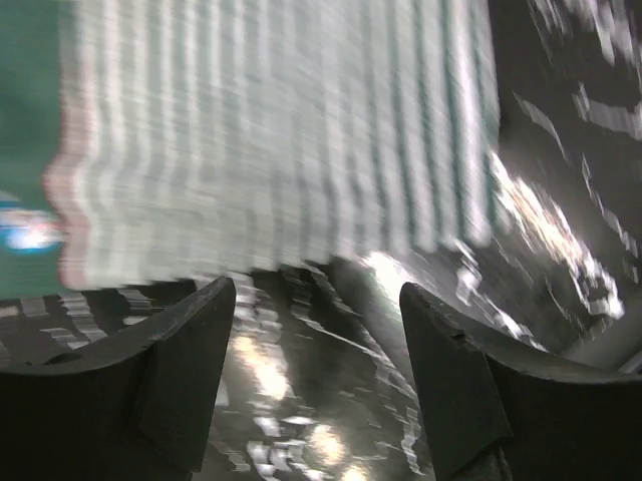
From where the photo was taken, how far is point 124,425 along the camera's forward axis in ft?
0.227

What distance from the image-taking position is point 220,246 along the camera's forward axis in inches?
10.26

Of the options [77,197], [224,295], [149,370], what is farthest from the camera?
[77,197]

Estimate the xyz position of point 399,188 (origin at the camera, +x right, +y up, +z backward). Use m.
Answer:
(0.051, 0.037, -0.259)

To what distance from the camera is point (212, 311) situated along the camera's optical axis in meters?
0.122

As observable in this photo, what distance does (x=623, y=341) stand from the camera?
0.253 m

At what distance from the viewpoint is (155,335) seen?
91 mm

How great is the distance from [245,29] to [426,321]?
237 mm

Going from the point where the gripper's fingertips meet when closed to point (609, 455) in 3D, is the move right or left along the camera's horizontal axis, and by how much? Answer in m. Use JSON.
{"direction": "right", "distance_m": 0.037}

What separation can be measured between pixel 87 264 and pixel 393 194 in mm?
204

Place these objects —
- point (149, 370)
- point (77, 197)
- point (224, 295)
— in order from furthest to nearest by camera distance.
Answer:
point (77, 197) > point (224, 295) > point (149, 370)

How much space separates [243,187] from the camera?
26.1 centimetres

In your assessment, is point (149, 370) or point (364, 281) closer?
point (149, 370)

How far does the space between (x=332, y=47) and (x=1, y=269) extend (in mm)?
255

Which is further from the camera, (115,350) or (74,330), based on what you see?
(74,330)

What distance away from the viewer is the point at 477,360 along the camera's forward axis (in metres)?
0.078

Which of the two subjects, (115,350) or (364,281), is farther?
(364,281)

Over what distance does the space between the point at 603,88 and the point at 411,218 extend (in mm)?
156

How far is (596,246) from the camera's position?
25.5 centimetres

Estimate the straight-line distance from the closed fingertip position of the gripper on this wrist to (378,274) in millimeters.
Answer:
115

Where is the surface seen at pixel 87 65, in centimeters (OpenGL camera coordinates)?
(-15.7, 12.0, -25.9)

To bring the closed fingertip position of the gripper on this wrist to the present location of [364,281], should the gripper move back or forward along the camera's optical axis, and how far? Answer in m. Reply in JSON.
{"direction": "forward", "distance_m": 0.109}

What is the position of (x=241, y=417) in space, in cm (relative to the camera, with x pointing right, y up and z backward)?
(-5.3, -11.4, -25.6)

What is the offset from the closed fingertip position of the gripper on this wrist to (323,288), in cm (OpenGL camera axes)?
(0.3, -1.0, -10.9)

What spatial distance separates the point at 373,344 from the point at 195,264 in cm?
12.9

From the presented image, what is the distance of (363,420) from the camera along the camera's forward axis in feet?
0.835

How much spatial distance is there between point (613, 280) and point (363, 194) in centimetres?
17.4
